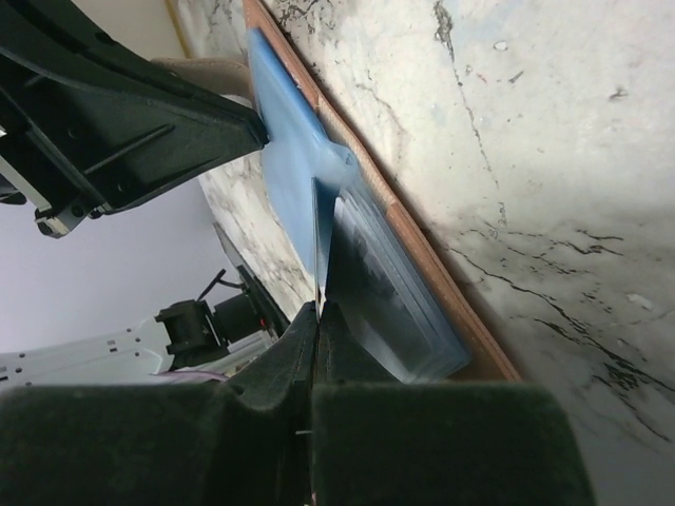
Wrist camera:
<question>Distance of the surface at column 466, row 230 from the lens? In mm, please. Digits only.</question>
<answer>96</answer>
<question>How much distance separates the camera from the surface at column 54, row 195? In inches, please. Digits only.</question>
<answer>7.3</answer>
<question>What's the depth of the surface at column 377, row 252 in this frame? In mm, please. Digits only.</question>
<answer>119</answer>
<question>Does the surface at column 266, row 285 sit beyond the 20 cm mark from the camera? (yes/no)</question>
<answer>Yes.</answer>
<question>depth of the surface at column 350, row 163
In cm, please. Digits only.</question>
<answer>12.5</answer>
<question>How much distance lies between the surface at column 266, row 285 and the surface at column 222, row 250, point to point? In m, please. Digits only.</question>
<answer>0.419</answer>
